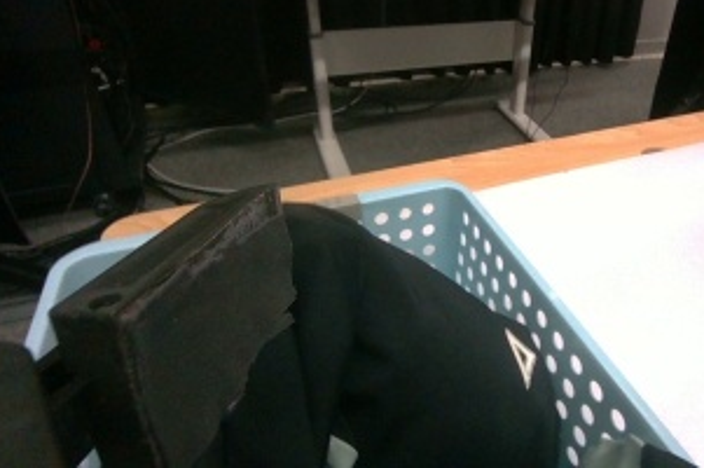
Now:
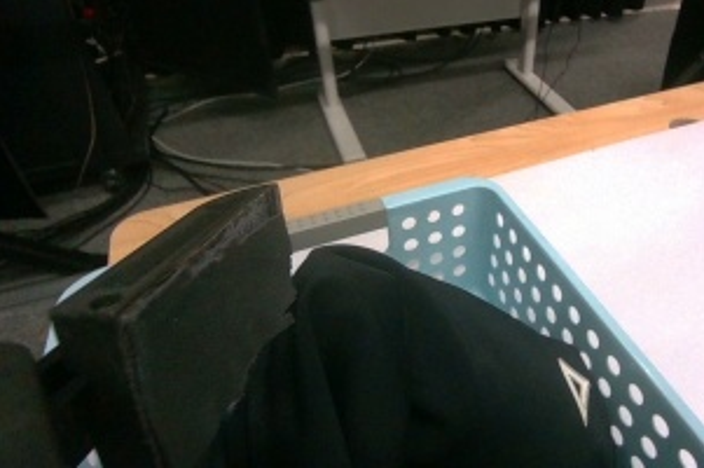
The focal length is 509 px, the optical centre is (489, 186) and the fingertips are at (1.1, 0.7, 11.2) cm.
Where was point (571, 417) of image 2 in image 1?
[512, 376]
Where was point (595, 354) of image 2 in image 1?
[543, 333]
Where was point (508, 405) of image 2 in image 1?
[450, 353]
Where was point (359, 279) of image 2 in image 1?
[318, 223]
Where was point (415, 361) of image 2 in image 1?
[365, 302]
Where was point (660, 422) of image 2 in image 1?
[596, 387]
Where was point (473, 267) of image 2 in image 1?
[442, 266]
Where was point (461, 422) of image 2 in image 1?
[404, 357]
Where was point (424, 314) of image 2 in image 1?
[378, 267]
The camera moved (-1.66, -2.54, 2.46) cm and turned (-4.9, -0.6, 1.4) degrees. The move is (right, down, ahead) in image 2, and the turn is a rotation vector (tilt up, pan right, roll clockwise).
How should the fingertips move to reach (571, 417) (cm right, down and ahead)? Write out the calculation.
Match in image 1: (512, 376)
Lens distortion: small
Without the rotation = (512, 376) rotated by (4.9, 0.6, -1.4) degrees = (521, 327)
Disparity in y = 327 − 417 = -90 px
Pixels from centre = 327 − 186 = 141 px
Depth = (focal length × move down − pixels from centre × move ahead) ÷ disparity = (509 × (-2.54) − 141 × 2.46) ÷ (-90) = (-1292.86 − 346.86) ÷ (-90) = -1639.72 ÷ (-90) = 18.2 cm
Right of the camera = (x − centre x) × depth ÷ focal length = (571 − 489) × 18.2 ÷ 509 = 2.9 cm
Down from the camera = (y − centre y) × depth ÷ focal length = (417 − 186) × 18.2 ÷ 509 = 8.3 cm
Offset = (right, down, depth) − fingertips = (2.9, 8.3, 18.2) − (1.1, 0.7, 11.2) = (1.8, 7.6, 7.0) cm
Is that point where the fingertips would close? no
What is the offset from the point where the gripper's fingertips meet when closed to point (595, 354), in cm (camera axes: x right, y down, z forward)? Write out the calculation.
Match in image 1: (543, 333)
Lens distortion: small
Without the rotation = (543, 333) rotated by (4.9, 0.6, -1.4) degrees = (550, 286)
Disparity in y = 286 − 354 = -68 px
Pixels from centre = 286 − 186 = 100 px
Depth = (focal length × move down − pixels from centre × move ahead) ÷ disparity = (509 × (-2.54) − 100 × 2.46) ÷ (-68) = (-1292.86 − 246) ÷ (-68) = -1538.86 ÷ (-68) = 22.6 cm
Right of the camera = (x − centre x) × depth ÷ focal length = (595 − 489) × 22.6 ÷ 509 = 4.7 cm
Down from the camera = (y − centre y) × depth ÷ focal length = (354 − 186) × 22.6 ÷ 509 = 7.5 cm
Offset = (right, down, depth) − fingertips = (4.7, 7.5, 22.6) − (1.1, 0.7, 11.2) = (3.6, 6.8, 11.4) cm
Is that point where the fingertips would close? no
